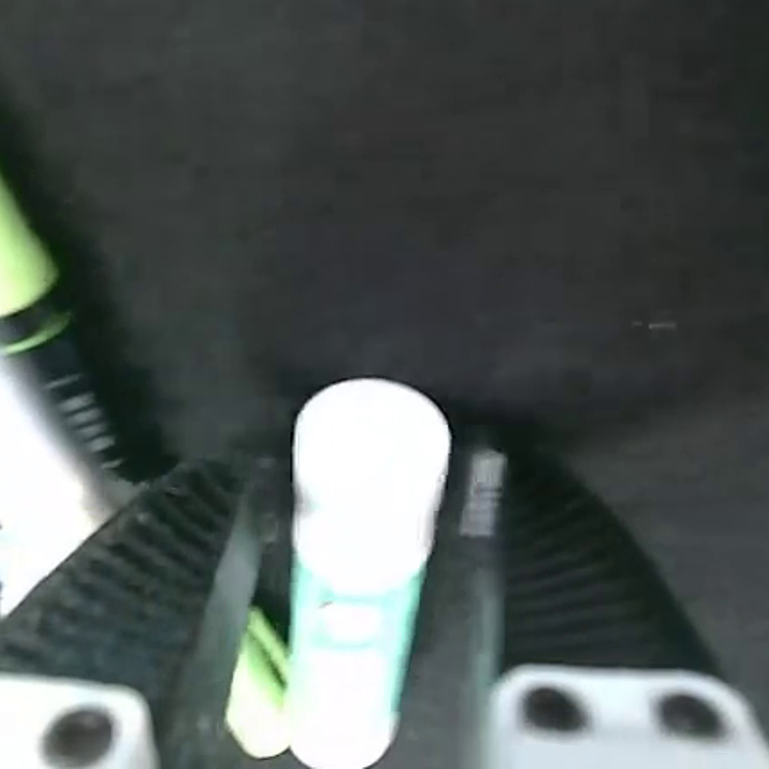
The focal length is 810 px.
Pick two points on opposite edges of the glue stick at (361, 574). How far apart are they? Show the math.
True size ~ 1.9 cm
Edge pixels: (294, 573), (421, 576)
Apparent size = sqrt((421 - 294)**2 + (576 - 573)**2) = 127 px
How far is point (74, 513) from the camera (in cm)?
11.4
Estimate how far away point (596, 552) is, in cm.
9.9
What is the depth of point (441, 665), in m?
0.153
